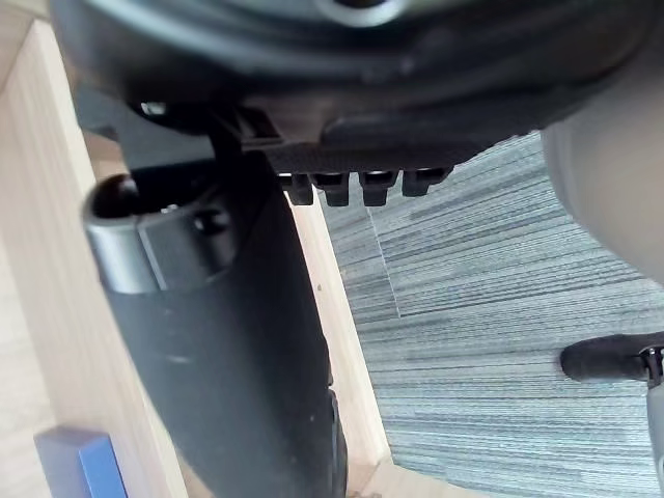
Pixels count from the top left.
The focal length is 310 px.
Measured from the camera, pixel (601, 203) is 8.1 cm away.
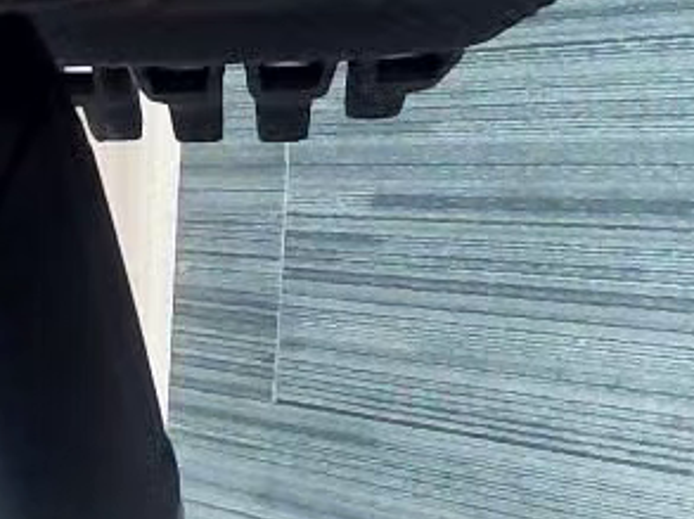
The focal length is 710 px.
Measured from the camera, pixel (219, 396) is 70.1 cm away.
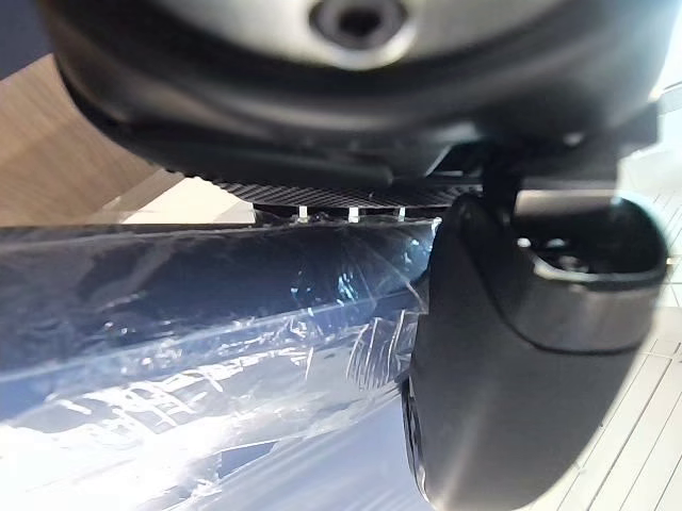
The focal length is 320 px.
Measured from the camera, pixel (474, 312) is 6.4 cm away.
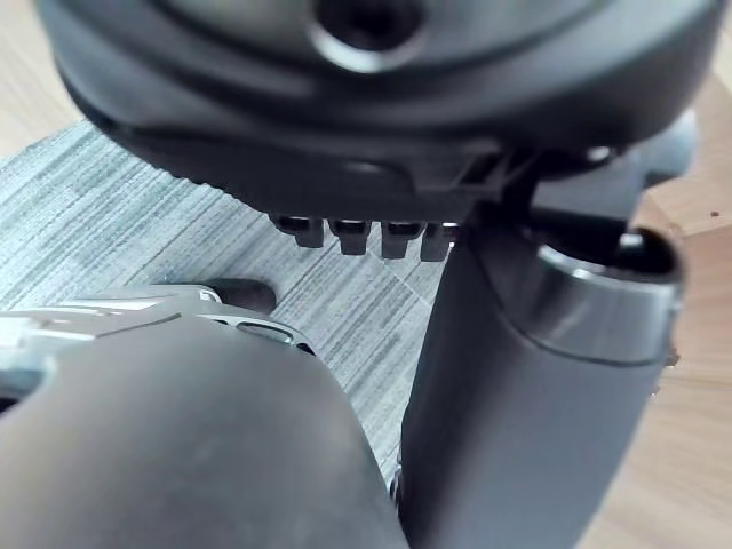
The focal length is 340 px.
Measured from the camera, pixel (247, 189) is 6.7 cm away.
